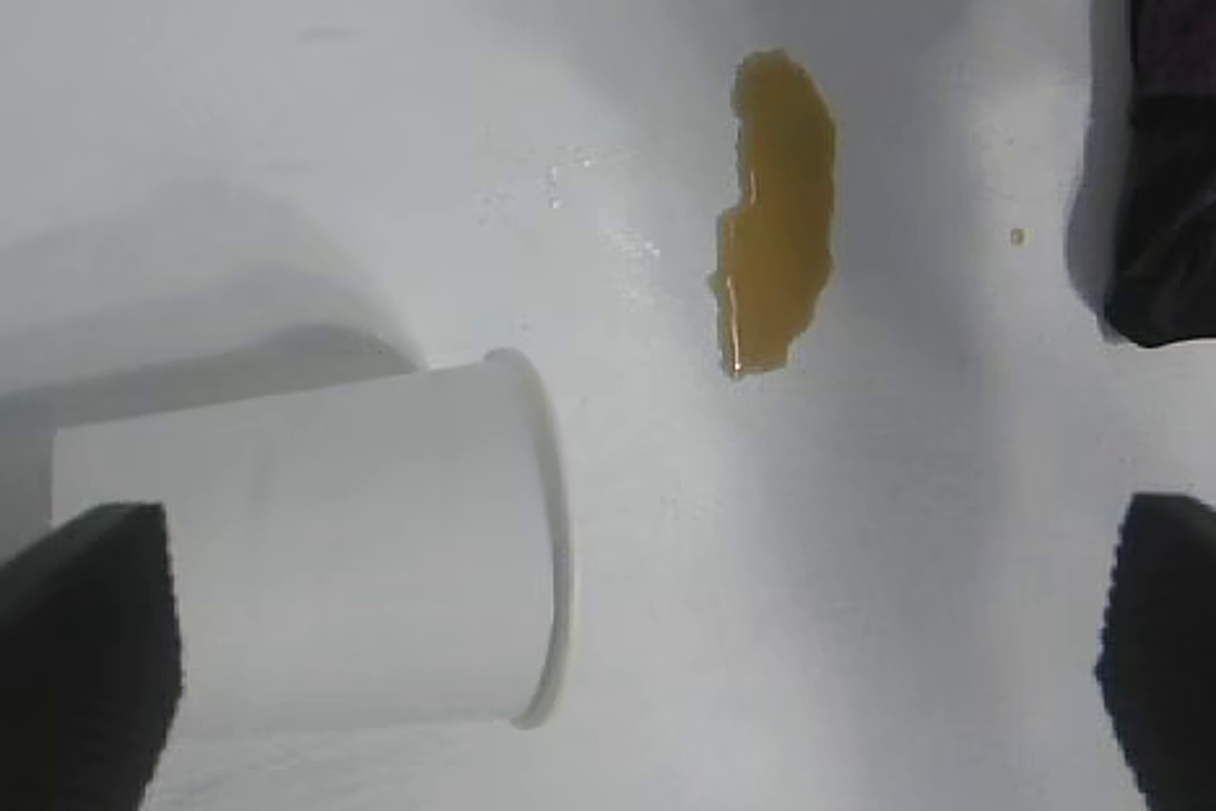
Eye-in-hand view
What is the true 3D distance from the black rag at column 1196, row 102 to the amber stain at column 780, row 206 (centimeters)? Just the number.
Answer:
11.1
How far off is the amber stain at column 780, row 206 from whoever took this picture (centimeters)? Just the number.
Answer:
31.4
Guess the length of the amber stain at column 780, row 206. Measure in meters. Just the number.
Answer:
0.073
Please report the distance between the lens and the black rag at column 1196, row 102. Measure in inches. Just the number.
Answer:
13.2
